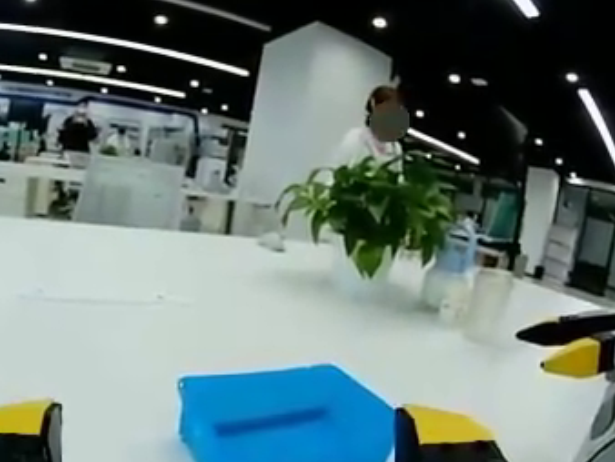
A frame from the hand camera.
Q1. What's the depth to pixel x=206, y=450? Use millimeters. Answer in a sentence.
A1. From the viewpoint of this photo, pixel x=206, y=450 is 225 mm away.

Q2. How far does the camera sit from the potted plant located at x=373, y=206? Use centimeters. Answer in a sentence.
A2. Along the camera's viewing axis, the potted plant located at x=373, y=206 is 76.4 cm out.

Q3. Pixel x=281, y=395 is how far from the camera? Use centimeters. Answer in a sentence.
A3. From where the picture was taken, pixel x=281, y=395 is about 34.1 cm away.

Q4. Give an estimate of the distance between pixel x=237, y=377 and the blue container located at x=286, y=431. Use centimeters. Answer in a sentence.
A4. From pixel x=237, y=377 to the blue container located at x=286, y=431 it is 7.6 cm.

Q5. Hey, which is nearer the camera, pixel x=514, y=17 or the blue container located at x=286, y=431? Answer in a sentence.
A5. Depth-wise, of pixel x=514, y=17 and the blue container located at x=286, y=431, the nearer is the blue container located at x=286, y=431.

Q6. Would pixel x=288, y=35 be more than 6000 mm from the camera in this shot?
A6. no

